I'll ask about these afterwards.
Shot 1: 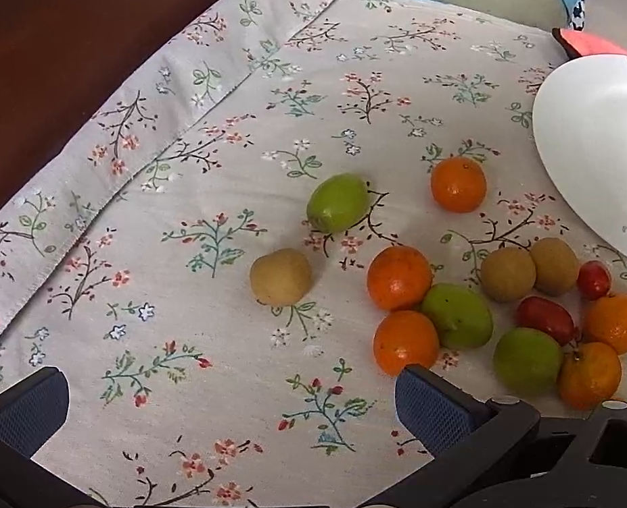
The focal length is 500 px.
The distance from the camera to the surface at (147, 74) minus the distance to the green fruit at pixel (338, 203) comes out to six centimetres.
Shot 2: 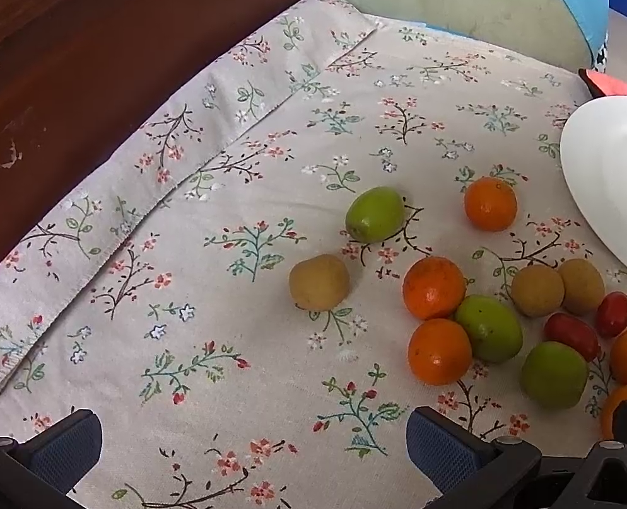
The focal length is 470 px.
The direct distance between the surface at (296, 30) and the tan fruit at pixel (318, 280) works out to twenty-seven centimetres.
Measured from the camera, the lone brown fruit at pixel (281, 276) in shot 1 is twenty-four centimetres away.
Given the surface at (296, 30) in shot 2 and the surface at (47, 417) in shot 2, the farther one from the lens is the surface at (296, 30) in shot 2.
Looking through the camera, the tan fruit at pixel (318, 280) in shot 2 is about twenty-three centimetres away.
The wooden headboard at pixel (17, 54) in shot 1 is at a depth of twenty-three centimetres.
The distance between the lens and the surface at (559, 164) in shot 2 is thirty-one centimetres.
